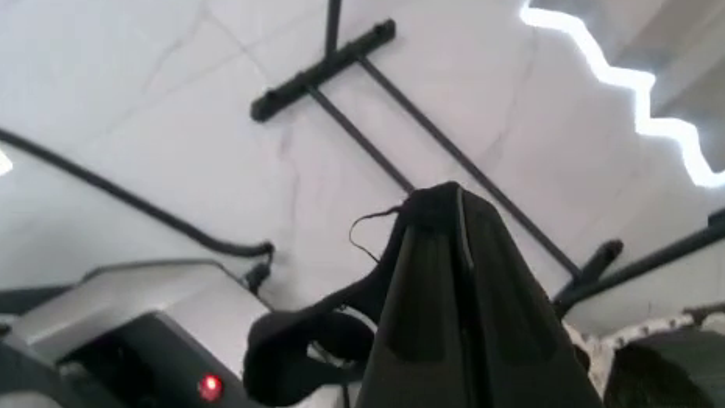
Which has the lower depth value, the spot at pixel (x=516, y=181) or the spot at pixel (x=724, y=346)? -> spot at pixel (x=724, y=346)
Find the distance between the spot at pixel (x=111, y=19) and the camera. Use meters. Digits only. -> 1.131
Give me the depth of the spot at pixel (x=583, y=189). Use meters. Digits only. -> 1.120
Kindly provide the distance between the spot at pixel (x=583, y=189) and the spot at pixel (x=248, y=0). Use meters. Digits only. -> 0.886
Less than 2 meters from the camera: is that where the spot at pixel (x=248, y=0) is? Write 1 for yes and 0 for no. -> 1
